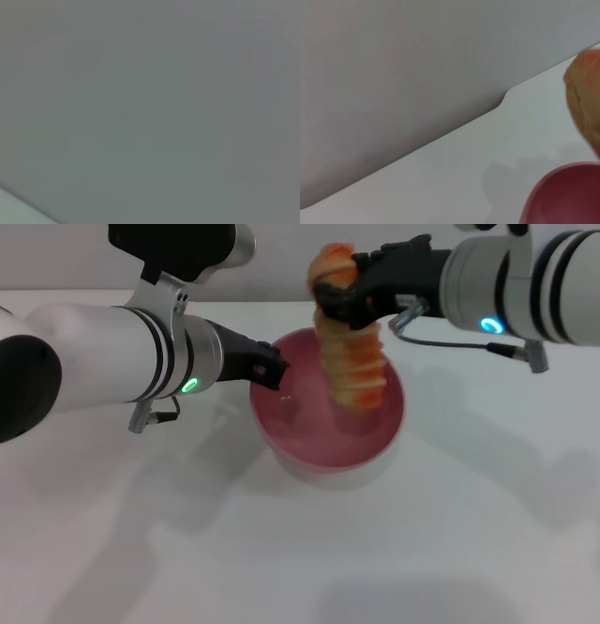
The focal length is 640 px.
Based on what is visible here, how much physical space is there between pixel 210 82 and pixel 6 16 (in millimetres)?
209

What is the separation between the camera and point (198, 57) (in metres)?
0.457

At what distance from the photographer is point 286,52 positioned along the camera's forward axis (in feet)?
1.360

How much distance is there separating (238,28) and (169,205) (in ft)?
0.515

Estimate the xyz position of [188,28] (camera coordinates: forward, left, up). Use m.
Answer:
(0.456, -0.027, 0.058)

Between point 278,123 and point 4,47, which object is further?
point 4,47

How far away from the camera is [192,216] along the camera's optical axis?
0.497 meters

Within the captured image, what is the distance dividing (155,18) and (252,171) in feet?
0.426

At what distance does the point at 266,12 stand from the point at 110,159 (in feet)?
0.627

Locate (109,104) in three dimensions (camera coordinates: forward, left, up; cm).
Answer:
(52.1, 3.3, 0.6)

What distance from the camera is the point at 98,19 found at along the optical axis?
50.4 cm

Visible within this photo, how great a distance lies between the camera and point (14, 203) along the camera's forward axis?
63.1cm

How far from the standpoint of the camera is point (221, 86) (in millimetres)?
450

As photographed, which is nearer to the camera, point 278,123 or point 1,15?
point 278,123

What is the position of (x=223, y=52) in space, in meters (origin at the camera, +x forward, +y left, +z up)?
(0.443, -0.050, 0.040)

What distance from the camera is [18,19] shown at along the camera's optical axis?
21.98 inches

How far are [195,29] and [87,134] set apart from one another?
146 mm

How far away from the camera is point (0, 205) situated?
625 millimetres

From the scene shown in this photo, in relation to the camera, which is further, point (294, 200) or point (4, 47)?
point (4, 47)

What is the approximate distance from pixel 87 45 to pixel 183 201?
5.73 inches

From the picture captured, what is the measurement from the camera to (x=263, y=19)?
1.376 ft
